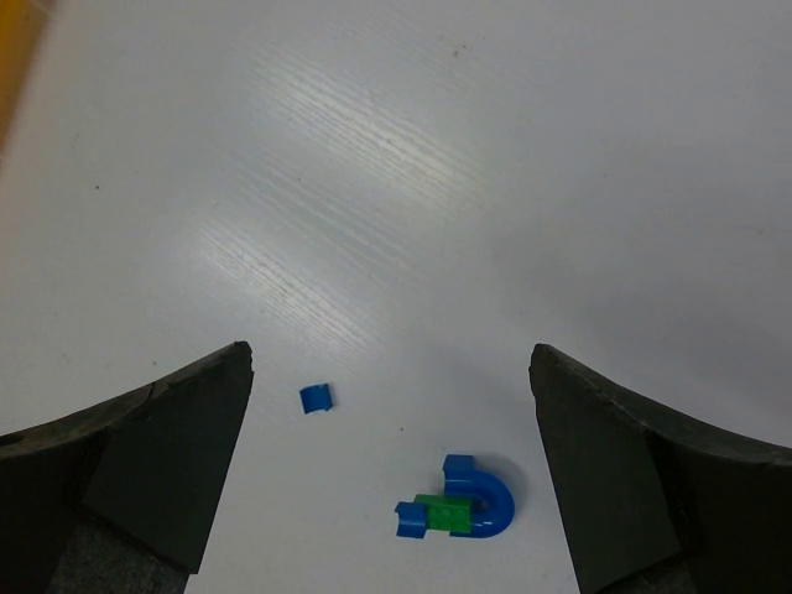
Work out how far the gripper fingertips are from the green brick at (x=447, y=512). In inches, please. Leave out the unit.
6.1
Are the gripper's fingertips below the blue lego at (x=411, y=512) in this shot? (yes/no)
No.
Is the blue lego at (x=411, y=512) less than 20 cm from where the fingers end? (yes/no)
Yes.
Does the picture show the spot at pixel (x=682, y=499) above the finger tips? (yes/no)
No.
